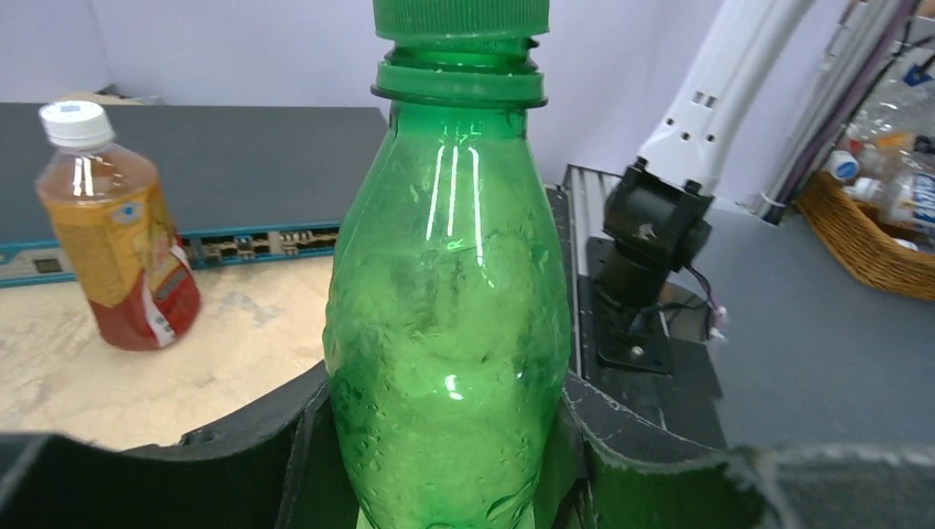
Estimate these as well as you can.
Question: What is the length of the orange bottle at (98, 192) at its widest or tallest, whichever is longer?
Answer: 180 mm, roughly.

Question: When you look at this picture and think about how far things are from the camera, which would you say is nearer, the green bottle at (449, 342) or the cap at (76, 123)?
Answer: The green bottle is closer to the camera.

